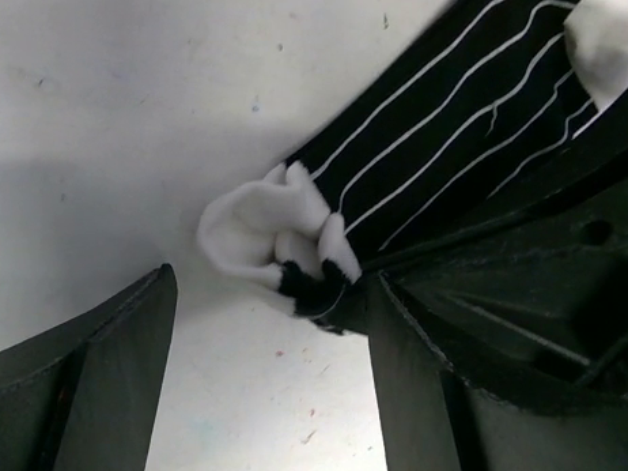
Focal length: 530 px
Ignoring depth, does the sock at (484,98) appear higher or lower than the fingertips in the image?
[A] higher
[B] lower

A

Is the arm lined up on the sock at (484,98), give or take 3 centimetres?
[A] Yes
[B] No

B

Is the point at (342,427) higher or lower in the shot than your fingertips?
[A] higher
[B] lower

B

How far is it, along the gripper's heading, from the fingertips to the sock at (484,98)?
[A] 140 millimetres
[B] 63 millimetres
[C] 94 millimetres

B

